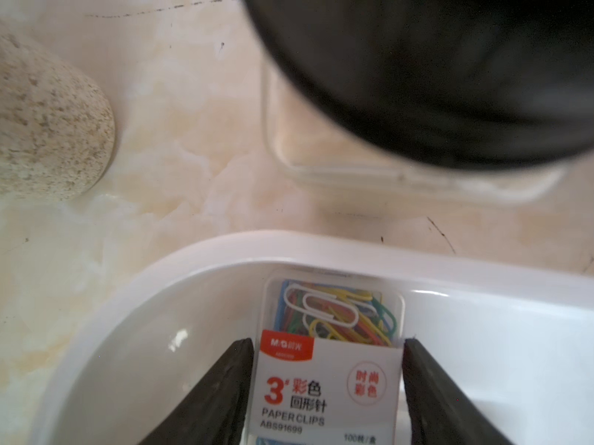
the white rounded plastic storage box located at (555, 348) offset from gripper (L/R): 9 cm to the right
